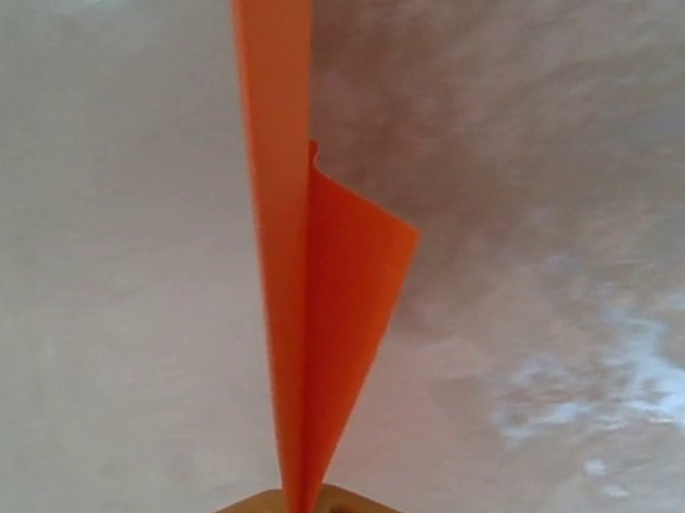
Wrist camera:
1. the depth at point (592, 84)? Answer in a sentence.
Measured from the camera, point (592, 84) is 13.3cm away.
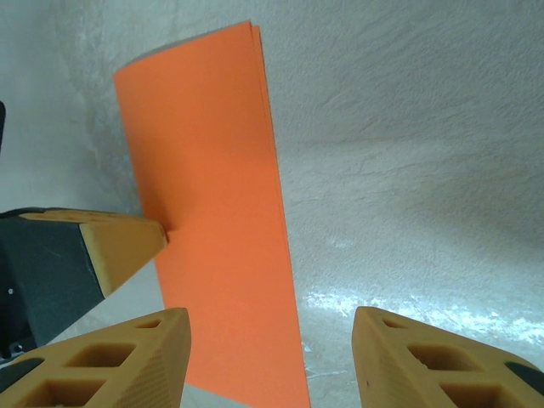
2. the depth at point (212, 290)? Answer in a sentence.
Measured from the camera, point (212, 290) is 19.0cm away.
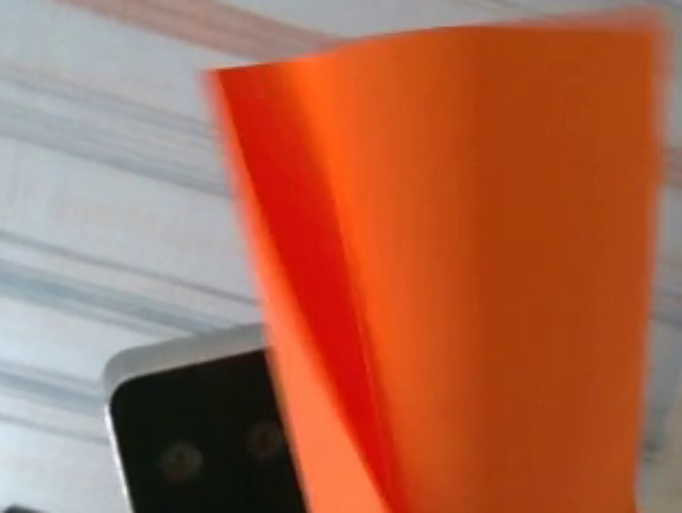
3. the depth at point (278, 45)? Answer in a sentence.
Measured from the camera, point (278, 45) is 66.9cm away.
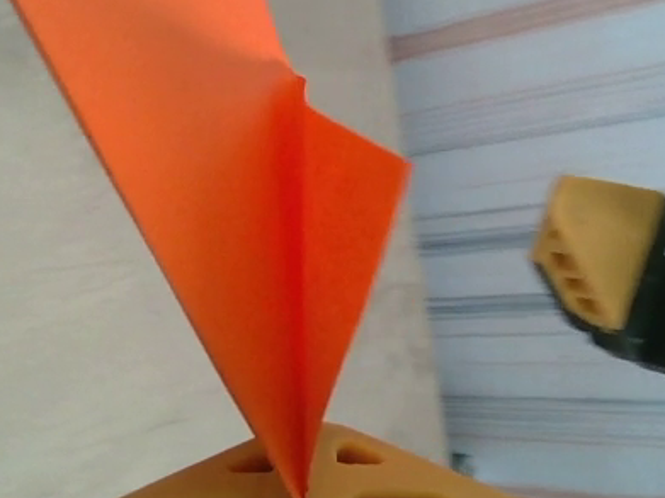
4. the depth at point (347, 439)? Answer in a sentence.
Measured from the camera, point (347, 439) is 8.7cm away.
